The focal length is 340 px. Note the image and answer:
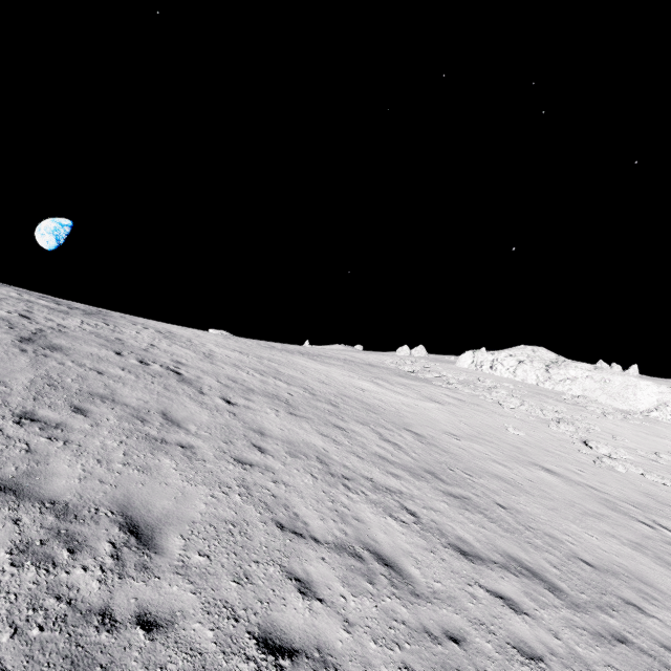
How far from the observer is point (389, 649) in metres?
4.25

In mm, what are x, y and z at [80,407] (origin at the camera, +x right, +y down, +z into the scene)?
(-5624, 1582, 7391)

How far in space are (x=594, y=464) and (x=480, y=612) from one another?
17573 mm

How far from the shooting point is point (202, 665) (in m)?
3.24

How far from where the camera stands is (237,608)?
13.1ft

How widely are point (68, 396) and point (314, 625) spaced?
718 centimetres

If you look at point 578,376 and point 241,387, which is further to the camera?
point 578,376

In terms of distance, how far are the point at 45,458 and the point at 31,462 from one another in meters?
0.21

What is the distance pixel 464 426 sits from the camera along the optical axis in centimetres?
1934

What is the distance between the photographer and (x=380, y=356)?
43.3m

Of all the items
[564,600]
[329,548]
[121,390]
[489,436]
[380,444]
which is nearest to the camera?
[329,548]

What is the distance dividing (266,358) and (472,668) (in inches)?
849

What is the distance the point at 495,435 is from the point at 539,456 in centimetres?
230

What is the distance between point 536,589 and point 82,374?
12.2 metres

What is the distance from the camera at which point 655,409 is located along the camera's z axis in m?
30.4

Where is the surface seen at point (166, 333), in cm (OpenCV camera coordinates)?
(-1167, -11, 2312)

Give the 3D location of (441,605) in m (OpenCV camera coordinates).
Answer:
(1.73, 4.39, 5.45)

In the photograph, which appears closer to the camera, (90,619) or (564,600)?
(90,619)

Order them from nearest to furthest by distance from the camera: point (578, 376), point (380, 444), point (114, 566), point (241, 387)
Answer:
point (114, 566)
point (380, 444)
point (241, 387)
point (578, 376)

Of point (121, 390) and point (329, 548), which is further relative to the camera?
point (121, 390)

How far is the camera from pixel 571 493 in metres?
13.9

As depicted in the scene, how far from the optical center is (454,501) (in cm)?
973

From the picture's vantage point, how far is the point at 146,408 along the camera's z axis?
8.66 metres
